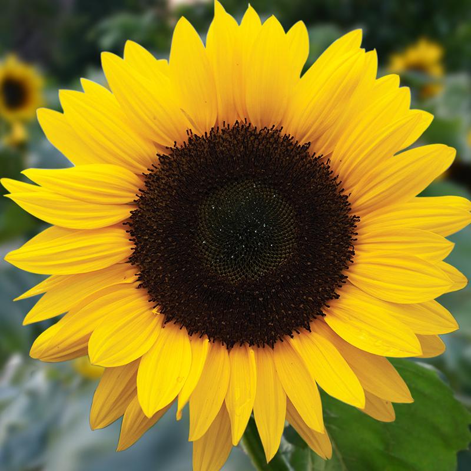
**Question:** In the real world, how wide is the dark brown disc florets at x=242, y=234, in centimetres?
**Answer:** Approximately 8.5cm

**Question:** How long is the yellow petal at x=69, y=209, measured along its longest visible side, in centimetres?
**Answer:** Approximately 4.5cm

